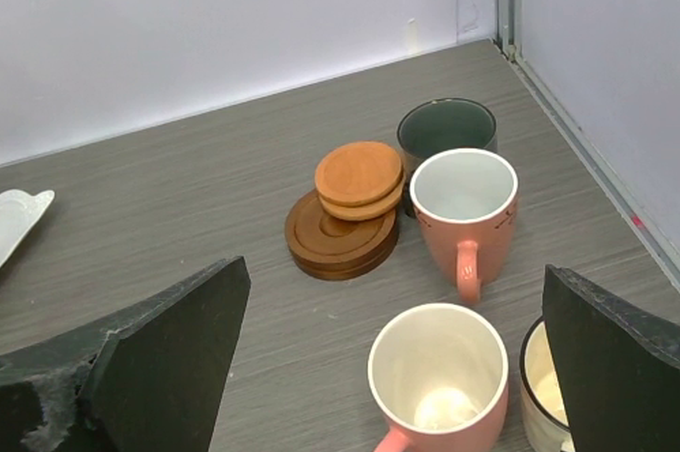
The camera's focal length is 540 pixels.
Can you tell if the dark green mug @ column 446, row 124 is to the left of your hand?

no

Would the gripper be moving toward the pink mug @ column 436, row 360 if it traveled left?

no

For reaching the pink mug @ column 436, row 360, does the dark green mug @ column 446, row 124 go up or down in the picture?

down

